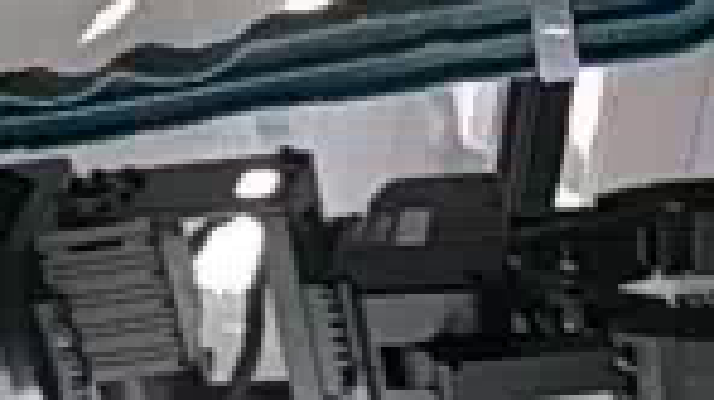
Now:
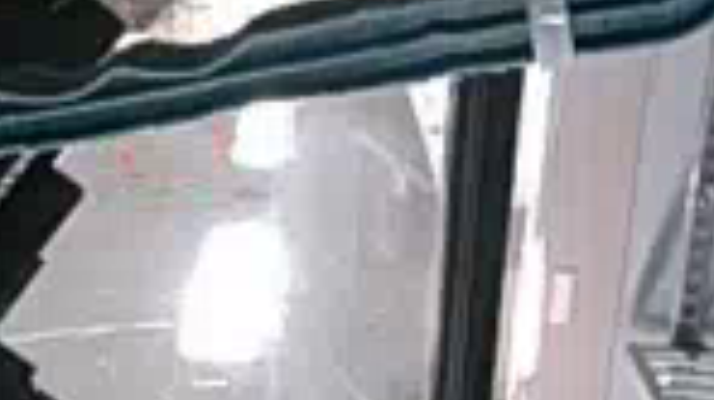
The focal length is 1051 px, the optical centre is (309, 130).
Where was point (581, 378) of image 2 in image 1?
hidden
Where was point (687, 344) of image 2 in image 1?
out of view
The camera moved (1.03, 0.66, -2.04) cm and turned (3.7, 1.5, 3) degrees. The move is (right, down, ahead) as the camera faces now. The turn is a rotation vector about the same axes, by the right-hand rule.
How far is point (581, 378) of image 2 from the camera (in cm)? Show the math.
Match in image 1: hidden, so can't triangulate
Depth by eye ≈ 64.3 cm
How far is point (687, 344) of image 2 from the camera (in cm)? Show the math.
Match in image 1: out of view, so can't triangulate
Depth by eye ≈ 63.1 cm
